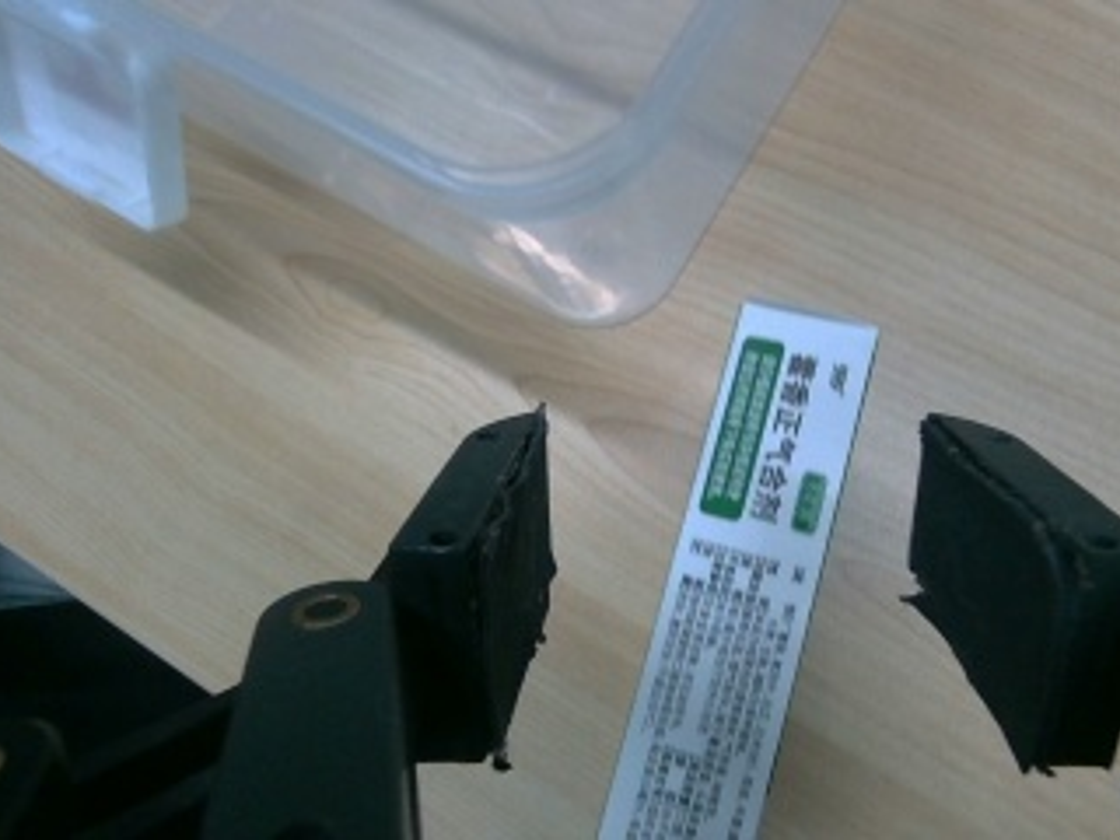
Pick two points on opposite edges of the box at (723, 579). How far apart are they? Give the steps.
Actual size ≈ 2.6 cm
Edges: (674, 567), (813, 601)
Size in pixels = √((813 − 674)² + (601 − 567)²) = 143 px
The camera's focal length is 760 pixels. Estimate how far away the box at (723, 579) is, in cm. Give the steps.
Distance = focal length × actual size / size in pixels = 760 × 2.6 / 143 = 13.8 cm
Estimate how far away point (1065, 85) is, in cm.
25.5
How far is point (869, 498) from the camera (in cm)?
23.3
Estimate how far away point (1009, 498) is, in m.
0.081
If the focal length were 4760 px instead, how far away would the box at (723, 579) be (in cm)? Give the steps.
Distance = focal length × actual size / size in pixels = 4760 × 2.6 / 143 = 86.5 cm
